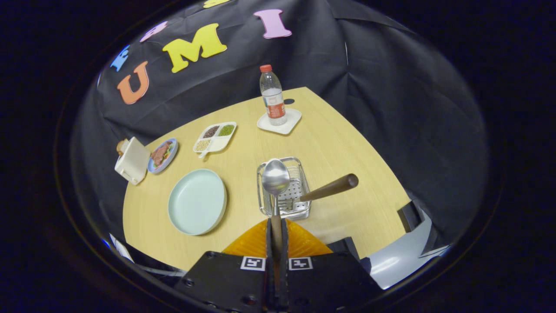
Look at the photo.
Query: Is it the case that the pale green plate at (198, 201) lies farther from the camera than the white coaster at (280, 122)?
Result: no
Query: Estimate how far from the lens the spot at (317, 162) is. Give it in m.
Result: About 0.339 meters.
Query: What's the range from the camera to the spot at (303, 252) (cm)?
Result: That's 7.5 centimeters.
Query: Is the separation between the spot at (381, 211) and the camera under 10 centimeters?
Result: no
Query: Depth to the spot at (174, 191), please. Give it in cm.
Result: Approximately 31.2 centimeters.
